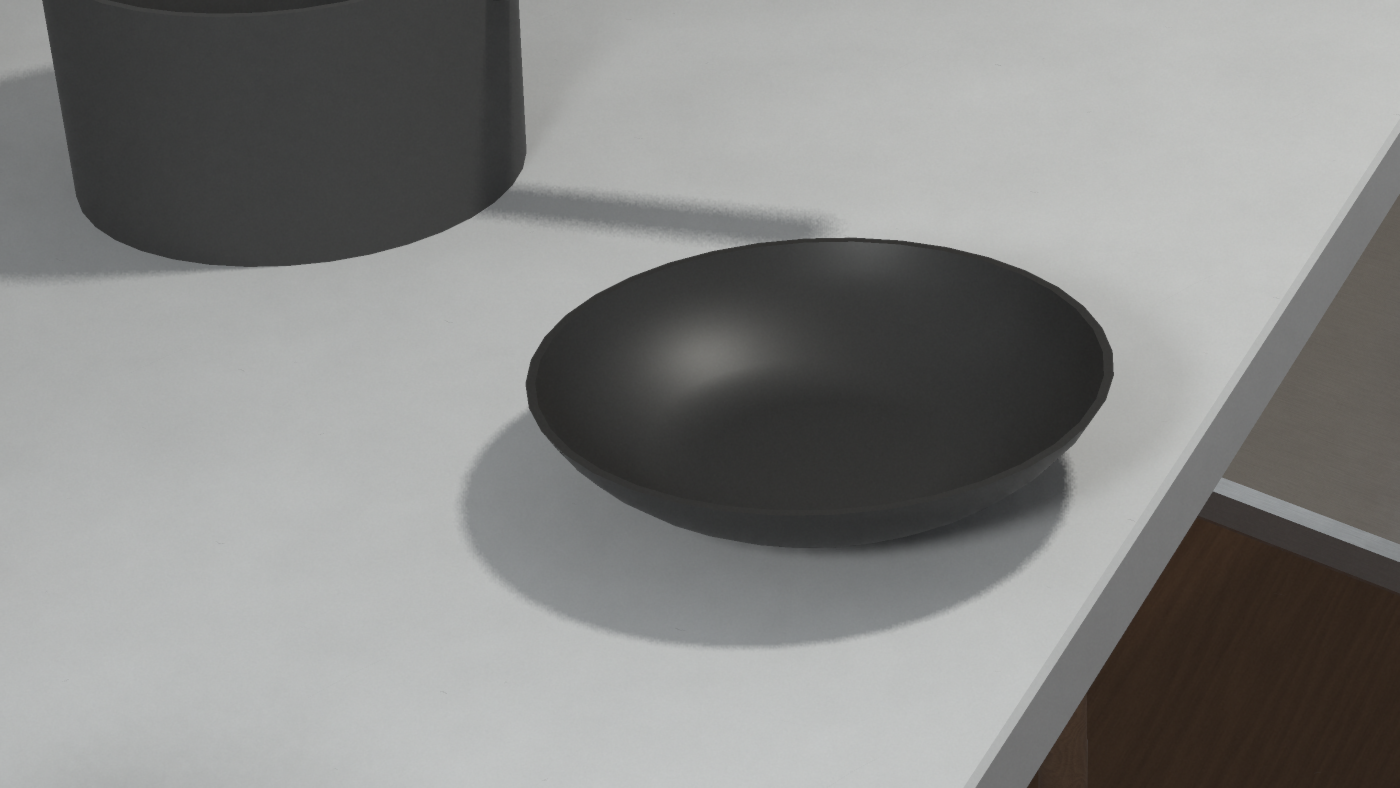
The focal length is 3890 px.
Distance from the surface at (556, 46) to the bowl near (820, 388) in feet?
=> about 1.0 ft
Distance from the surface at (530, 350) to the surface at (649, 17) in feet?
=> about 0.9 ft
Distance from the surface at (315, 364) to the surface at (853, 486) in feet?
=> about 0.7 ft
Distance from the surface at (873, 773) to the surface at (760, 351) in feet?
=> about 0.8 ft
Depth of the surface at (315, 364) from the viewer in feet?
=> about 4.2 ft
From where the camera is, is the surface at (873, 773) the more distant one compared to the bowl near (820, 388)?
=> no
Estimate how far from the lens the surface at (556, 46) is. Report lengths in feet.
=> about 5.0 ft
